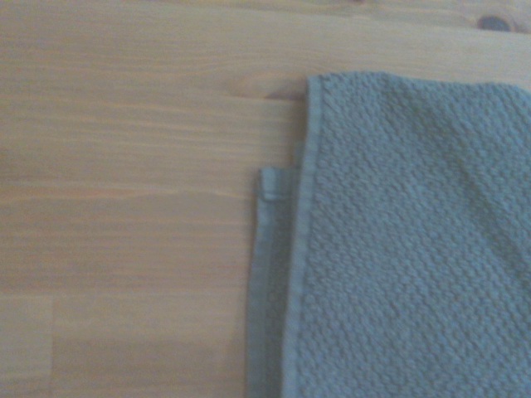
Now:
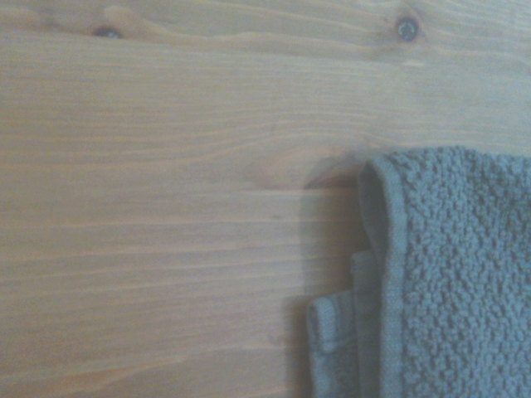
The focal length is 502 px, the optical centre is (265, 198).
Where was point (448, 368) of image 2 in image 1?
[344, 212]
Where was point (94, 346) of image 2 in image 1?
[119, 177]
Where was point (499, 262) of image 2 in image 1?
[405, 155]
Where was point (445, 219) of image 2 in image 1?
[357, 118]
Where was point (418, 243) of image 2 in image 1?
[329, 129]
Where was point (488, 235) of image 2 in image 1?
[397, 135]
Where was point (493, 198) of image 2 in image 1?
[400, 107]
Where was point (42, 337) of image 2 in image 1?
[90, 168]
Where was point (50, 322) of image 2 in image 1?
[95, 160]
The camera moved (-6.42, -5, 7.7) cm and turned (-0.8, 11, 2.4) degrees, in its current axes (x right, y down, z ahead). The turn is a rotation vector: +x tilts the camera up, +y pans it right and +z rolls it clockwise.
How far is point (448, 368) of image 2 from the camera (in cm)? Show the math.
Same point in image 1: (344, 212)
Lens distortion: small
With the camera's turn undone = (344, 212) rotated by (0.8, -11, -2.4) degrees = (247, 204)
Shift in x = 247 - 448 = -201 px
Pixels from centre = 247 - 265 = -18 px
Depth = (focal length * move right - pixels from centre * move ahead) / shift = (502 * (-6.42) - (-18) * 7.7) / (-201) = (-3222.84 - (-138.6)) / (-201) = -3084.24 / (-201) = 15.3 cm
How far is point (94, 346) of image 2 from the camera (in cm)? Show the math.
Same point in image 1: (119, 177)
Lens distortion: small
With the camera's turn undone = (119, 177) rotated by (0.8, -11, -2.4) degrees = (6, 177)
Shift in y = 177 - 346 = -169 px
Pixels from centre = 177 - 198 = -21 px
Depth = (focal length * move down - pixels from centre * move ahead) / shift = (502 * (-5) - (-21) * 7.7) / (-169) = (-2510 - (-161.7)) / (-169) = -2348.3 / (-169) = 13.9 cm
